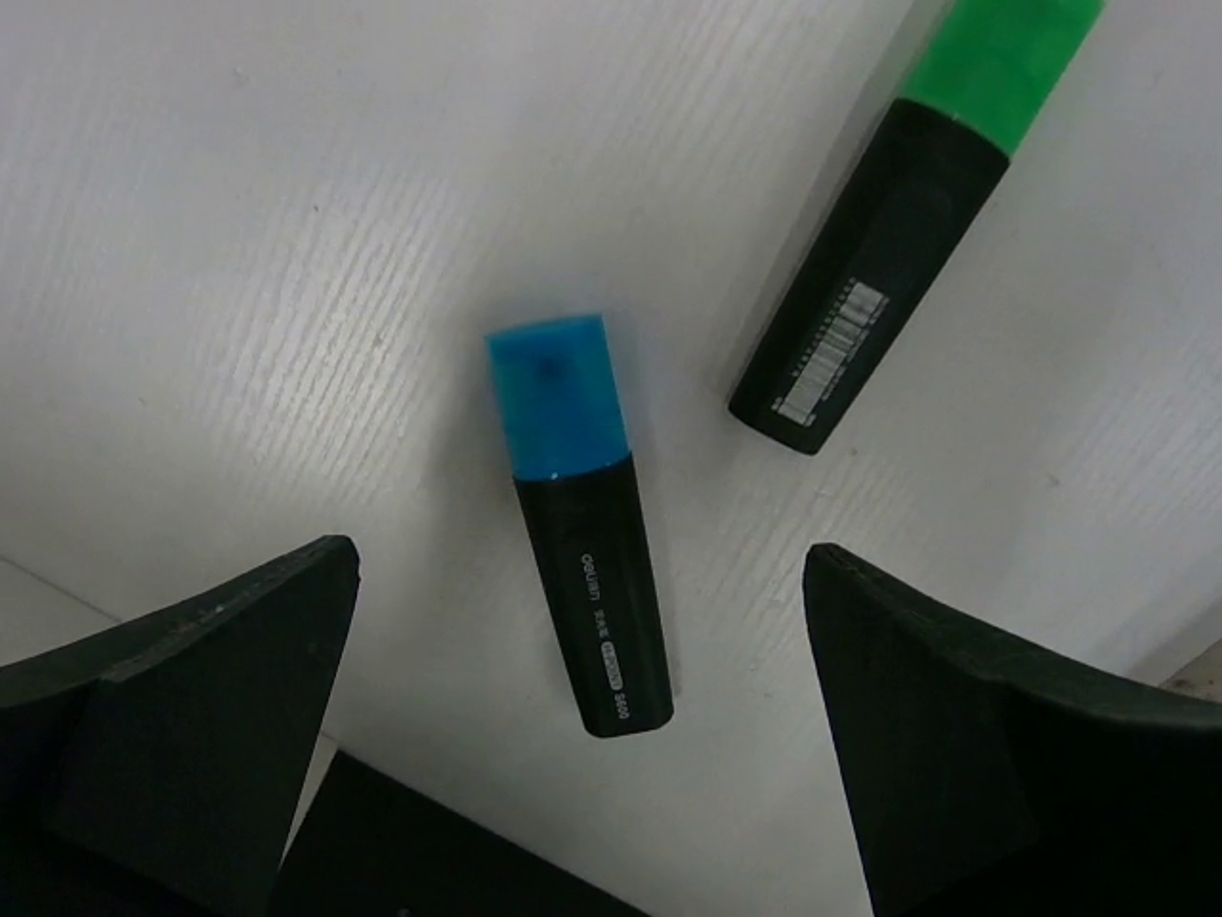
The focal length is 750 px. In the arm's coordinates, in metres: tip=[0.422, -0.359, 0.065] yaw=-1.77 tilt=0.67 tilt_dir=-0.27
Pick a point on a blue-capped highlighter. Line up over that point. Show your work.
Blue-capped highlighter: at (575, 472)
Where the gripper would land: (574, 529)
Error right in the picture ≈ 0.000 m
Error up in the picture ≈ 0.013 m
Picture right, in the arm's axes = (cos(yaw), sin(yaw)) = (cos(-1.77), sin(-1.77)) = (-0.198, -0.980)
Picture up, in the arm's axes = (-sin(yaw), cos(yaw)) = (0.980, -0.198)
Move = error right × picture right + error up × picture up = 0.000 × (-0.198, -0.980) + 0.013 × (0.980, -0.198) = (0.013, -0.003) m
Target = tip + move = (0.422, -0.359) + (0.013, -0.003) = (0.435, -0.362) m
Distance to move = √(0.013² + (-0.003)²) = 0.013 m
Lined up already (within 0.02 m)? 0.013 < 0.02, so yes
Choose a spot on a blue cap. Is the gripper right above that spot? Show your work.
Blue cap: at (554, 377)
Where the gripper would land: (574, 529)
Error right in the picture ≈ -0.004 m
Error up in the picture ≈ 0.034 m
Picture right, in the arm's axes = (cos(yaw), sin(yaw)) = (cos(-1.77), sin(-1.77)) = (-0.198, -0.980)
Picture up, in the arm's axes = (-sin(yaw), cos(yaw)) = (0.980, -0.198)
Move = error right × picture right + error up × picture up = -0.004 × (-0.198, -0.980) + 0.034 × (0.980, -0.198) = (0.034, -0.003) m
Target = tip + move = (0.422, -0.359) + (0.034, -0.003) = (0.456, -0.362) m
Distance to move = √(0.034² + (-0.003)²) = 0.034 m
Lined up (within 0.02 m)? 0.034 ≥ 0.02, so no
